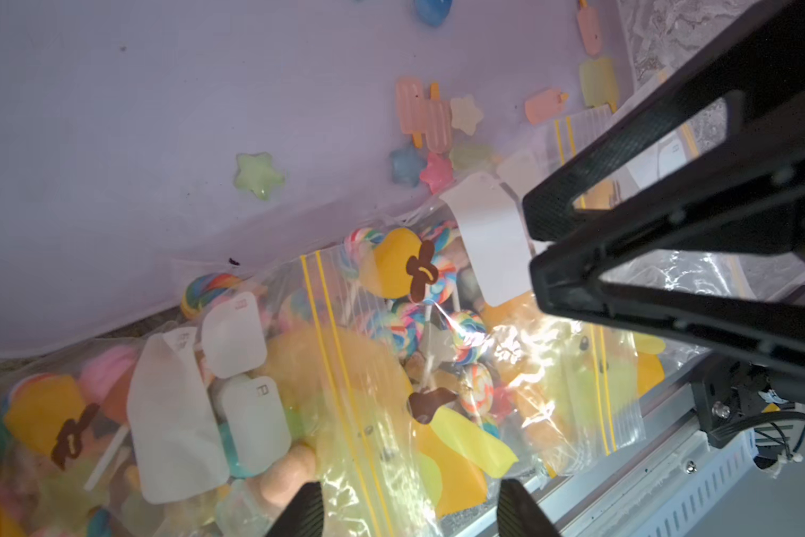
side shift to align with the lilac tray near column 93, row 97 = 0.13 meters to the left
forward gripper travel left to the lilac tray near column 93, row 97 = 0.10 meters
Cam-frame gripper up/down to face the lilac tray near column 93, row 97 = up
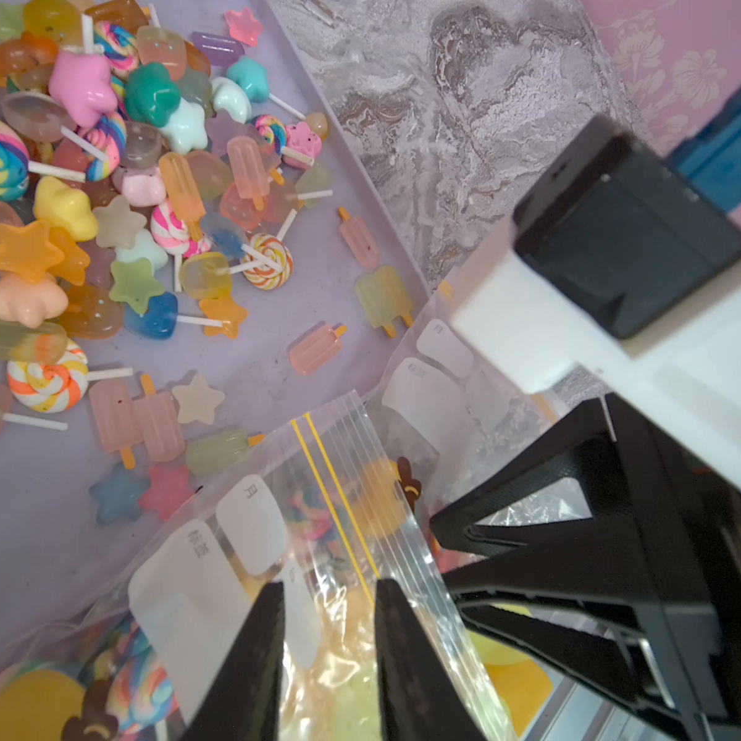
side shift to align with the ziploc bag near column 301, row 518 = 0.01 meters to the left
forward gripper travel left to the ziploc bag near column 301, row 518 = 0.04 meters
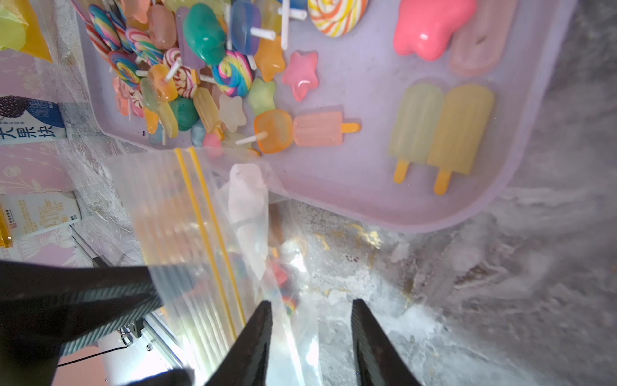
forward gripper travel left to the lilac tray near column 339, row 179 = 0.04 meters
